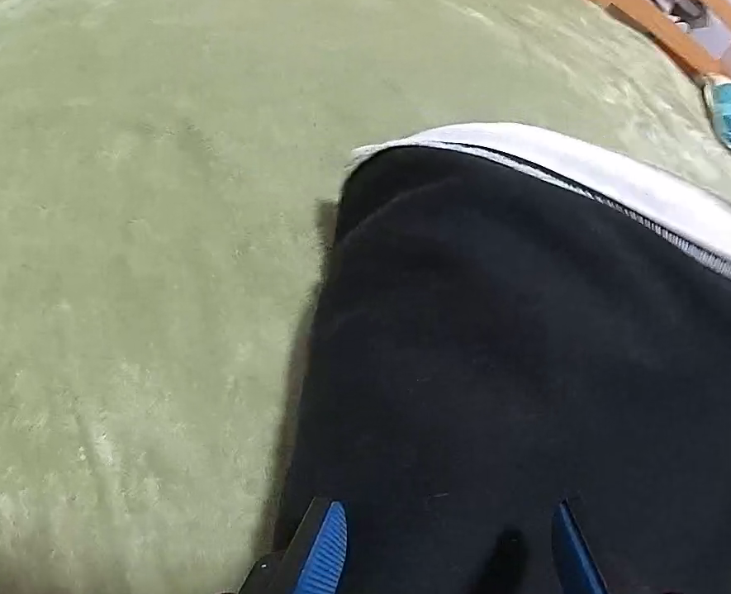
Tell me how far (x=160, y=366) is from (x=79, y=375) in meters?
0.032

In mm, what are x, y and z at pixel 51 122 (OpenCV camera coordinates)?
(-169, -99, 223)

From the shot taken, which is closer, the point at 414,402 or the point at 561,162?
the point at 414,402

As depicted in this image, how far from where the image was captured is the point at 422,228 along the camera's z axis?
0.623ft

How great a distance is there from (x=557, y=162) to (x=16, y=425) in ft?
0.764

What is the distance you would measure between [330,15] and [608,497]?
0.415m

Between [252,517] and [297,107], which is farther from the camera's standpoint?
[297,107]

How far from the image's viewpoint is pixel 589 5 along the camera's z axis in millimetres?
867

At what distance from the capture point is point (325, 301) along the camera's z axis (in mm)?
192

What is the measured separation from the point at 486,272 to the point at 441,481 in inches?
3.02

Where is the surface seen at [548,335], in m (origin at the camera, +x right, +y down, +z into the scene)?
(0.063, 0.013, 0.168)

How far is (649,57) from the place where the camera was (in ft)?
2.921

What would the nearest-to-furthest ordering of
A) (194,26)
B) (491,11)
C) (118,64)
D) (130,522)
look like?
(130,522), (118,64), (194,26), (491,11)

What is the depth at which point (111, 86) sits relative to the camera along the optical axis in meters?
0.253

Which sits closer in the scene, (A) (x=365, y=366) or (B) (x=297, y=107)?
(A) (x=365, y=366)

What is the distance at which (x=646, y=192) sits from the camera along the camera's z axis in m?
0.201

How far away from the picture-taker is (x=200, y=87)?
277 millimetres

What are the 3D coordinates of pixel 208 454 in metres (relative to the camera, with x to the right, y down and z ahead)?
(-0.057, 0.053, 0.168)

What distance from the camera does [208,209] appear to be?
23.0 cm

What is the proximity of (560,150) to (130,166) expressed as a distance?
19.8 cm

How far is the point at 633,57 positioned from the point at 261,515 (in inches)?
40.25

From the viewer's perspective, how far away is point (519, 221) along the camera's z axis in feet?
0.621

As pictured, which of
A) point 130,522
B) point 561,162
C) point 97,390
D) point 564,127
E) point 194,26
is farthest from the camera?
point 564,127
